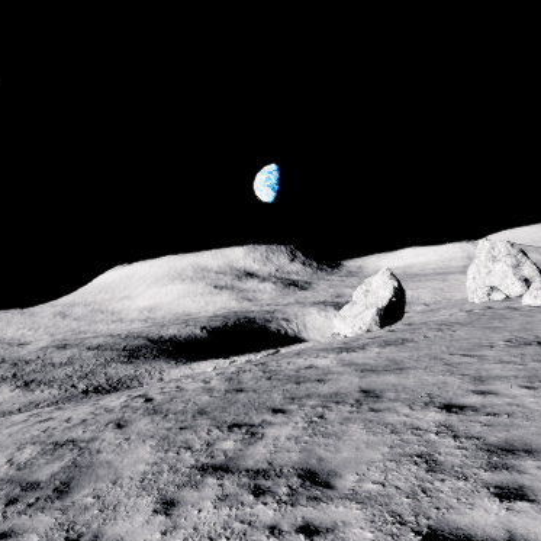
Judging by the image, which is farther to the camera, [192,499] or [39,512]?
[39,512]

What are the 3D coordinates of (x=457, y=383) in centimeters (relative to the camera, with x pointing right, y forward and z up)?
(395, 962, -238)

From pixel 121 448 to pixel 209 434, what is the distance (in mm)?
1777

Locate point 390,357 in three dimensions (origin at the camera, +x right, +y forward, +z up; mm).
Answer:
(3872, 14659, -2765)

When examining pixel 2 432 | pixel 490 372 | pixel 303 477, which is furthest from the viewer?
pixel 2 432

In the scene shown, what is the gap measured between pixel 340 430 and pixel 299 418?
1.38m

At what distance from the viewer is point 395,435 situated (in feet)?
23.3

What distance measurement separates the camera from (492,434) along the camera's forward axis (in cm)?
638

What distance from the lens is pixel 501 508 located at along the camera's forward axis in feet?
14.7

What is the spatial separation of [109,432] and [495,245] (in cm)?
3908

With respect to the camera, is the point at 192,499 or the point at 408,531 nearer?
the point at 408,531

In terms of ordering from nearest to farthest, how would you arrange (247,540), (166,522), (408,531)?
(408,531), (247,540), (166,522)

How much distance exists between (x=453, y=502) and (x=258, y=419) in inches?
210

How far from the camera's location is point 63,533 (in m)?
6.12

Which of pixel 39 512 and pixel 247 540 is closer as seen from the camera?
pixel 247 540

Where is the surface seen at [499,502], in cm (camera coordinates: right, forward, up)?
(228, 458, -229)

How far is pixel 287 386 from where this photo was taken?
13022 mm

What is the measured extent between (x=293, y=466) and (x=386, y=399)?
3.32m

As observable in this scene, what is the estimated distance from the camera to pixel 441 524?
4446mm

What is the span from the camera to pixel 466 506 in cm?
465

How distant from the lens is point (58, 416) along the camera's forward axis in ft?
53.3

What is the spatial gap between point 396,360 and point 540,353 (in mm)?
4073

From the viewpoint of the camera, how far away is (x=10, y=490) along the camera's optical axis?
8.23 metres
